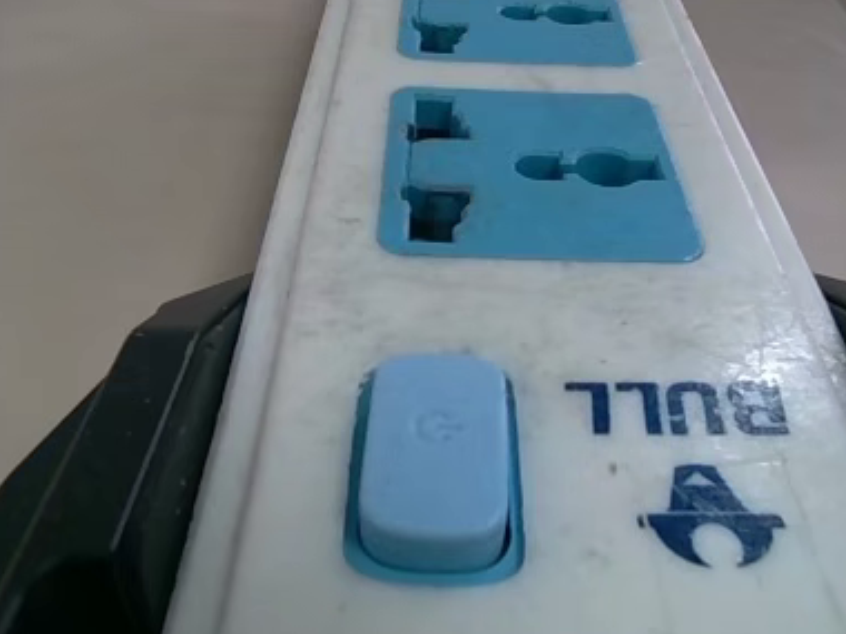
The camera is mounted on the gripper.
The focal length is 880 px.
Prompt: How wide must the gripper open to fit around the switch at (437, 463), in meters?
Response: 0.011 meters

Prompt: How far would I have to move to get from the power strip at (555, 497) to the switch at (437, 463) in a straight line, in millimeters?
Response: 10 millimeters

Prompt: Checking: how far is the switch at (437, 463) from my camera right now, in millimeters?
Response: 66 millimeters

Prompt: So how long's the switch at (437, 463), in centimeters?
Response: 1.7 centimeters

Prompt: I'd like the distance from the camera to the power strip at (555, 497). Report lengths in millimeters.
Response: 67 millimeters

